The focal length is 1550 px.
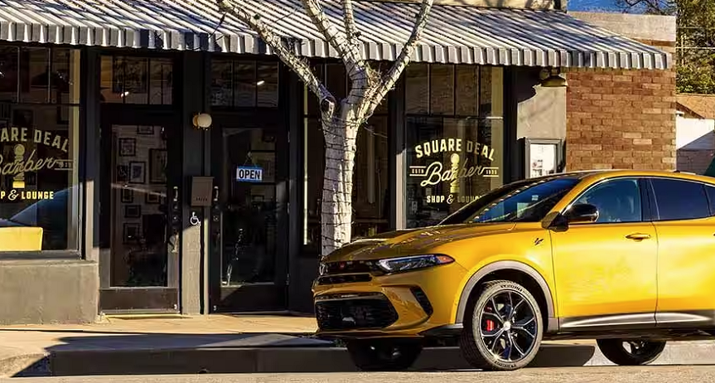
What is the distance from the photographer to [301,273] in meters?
18.6

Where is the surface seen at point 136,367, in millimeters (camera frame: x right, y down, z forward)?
(-1942, 1547, 13738)

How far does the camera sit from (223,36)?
16.2m

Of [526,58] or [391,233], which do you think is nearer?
[391,233]

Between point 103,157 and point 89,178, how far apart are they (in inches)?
17.8

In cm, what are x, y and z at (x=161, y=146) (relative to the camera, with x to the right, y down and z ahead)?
(-228, -53, 1812)

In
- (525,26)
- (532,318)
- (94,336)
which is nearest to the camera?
(532,318)

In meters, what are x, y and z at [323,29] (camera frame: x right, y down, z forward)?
(-0.32, -1.55, 14.81)

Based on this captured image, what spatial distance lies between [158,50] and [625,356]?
659 cm

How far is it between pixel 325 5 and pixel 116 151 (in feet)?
9.89

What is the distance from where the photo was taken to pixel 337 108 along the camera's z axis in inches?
600

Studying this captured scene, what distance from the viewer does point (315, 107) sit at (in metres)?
18.7

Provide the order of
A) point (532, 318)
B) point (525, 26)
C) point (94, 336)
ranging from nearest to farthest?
point (532, 318)
point (94, 336)
point (525, 26)

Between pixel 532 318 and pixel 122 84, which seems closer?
pixel 532 318

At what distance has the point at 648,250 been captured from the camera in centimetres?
1334

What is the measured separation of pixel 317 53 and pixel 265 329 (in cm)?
297

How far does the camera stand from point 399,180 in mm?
18917

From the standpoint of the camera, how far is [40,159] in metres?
17.3

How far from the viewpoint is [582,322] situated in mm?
13004

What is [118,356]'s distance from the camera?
13.7 m

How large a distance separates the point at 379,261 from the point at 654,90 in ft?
29.2

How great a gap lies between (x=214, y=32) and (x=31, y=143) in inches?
103

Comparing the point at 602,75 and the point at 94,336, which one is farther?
the point at 602,75
